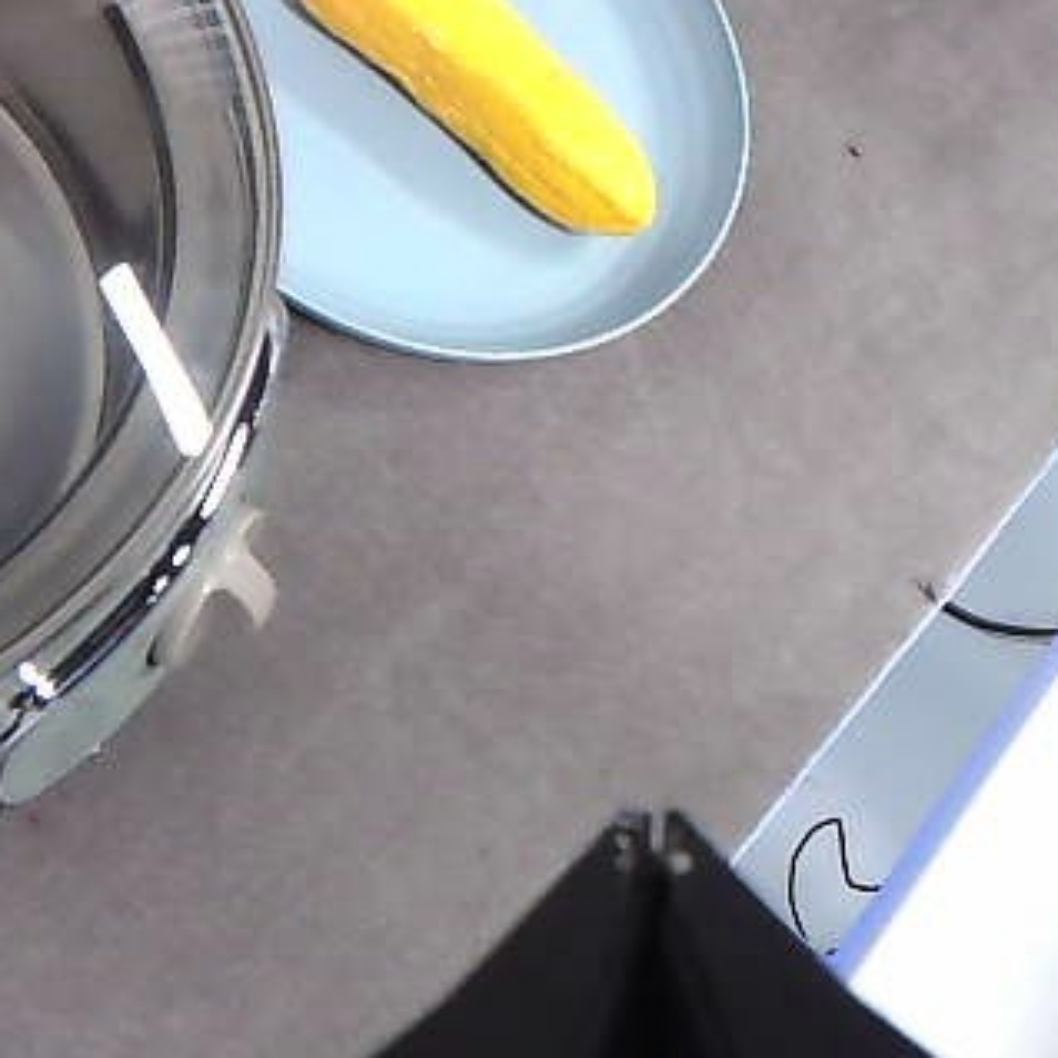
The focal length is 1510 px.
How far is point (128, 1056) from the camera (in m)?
0.367
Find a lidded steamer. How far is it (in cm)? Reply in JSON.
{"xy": [61, 723], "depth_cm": 29.0}
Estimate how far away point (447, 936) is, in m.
0.404
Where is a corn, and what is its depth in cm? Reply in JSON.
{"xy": [467, 51], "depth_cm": 44.0}
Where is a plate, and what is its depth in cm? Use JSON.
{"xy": [677, 144], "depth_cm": 49.3}
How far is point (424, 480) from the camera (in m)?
0.435
